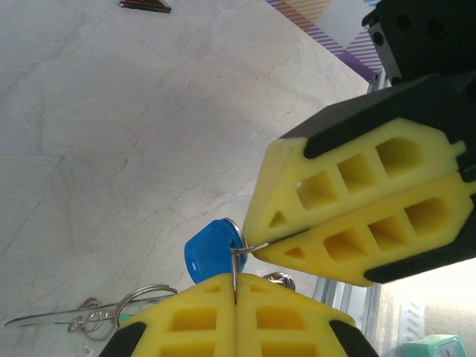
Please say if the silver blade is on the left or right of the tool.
left

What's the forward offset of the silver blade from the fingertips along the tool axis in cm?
7.7

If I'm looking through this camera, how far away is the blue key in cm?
10.6

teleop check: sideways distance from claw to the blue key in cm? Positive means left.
0.7

